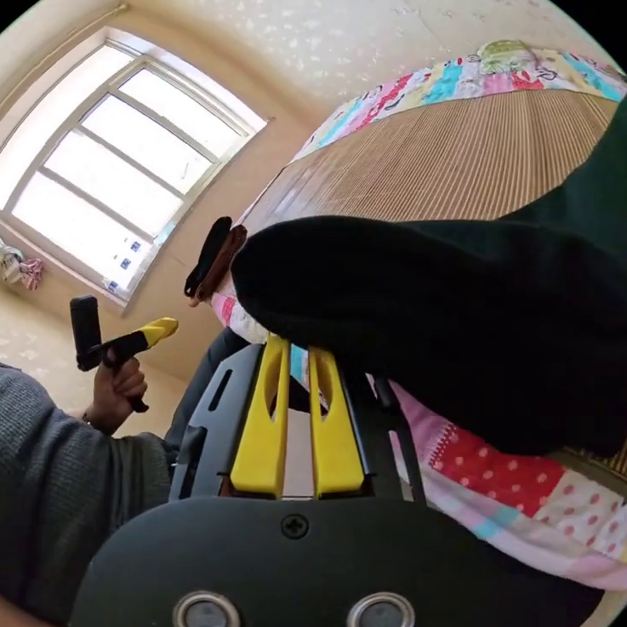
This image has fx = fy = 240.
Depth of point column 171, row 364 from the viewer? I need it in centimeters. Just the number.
179
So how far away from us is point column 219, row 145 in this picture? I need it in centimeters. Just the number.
169
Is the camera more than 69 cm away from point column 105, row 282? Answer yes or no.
Yes
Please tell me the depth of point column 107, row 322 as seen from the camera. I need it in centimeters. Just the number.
144
